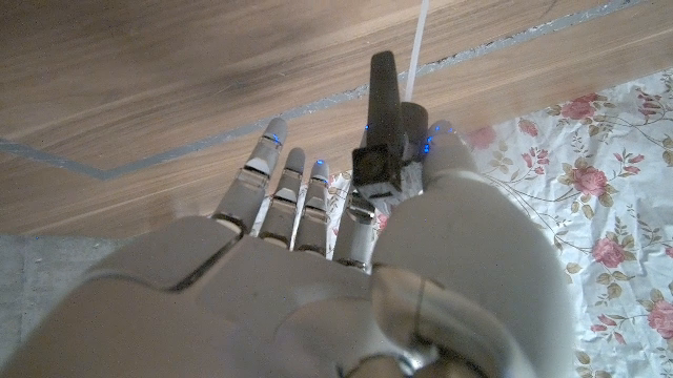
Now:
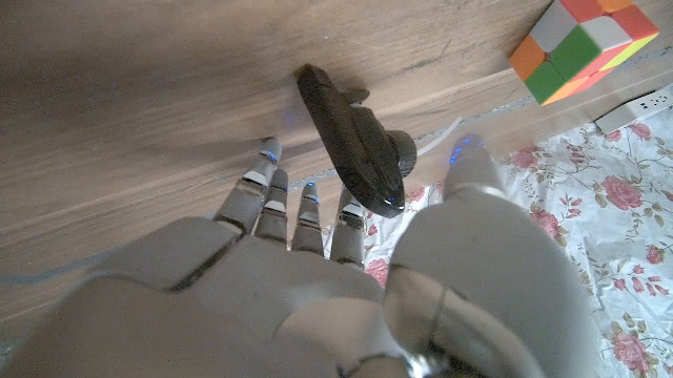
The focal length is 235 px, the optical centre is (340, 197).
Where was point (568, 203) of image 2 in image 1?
[625, 159]
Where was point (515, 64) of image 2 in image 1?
out of view
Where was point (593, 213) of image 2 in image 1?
[656, 172]
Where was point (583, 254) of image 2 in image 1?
[632, 216]
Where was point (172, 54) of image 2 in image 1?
out of view
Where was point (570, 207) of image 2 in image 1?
[626, 164]
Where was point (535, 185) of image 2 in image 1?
[586, 138]
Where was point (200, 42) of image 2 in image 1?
out of view
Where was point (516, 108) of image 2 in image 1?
[562, 30]
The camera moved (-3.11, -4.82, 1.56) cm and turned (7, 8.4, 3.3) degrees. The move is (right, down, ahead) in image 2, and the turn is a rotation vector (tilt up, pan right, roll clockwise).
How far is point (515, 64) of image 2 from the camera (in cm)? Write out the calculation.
Same point in image 1: out of view, so can't triangulate
Estimated depth ≈ 20.3 cm
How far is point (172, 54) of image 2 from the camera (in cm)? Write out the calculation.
Same point in image 1: out of view, so can't triangulate
Estimated depth ≈ 10.2 cm
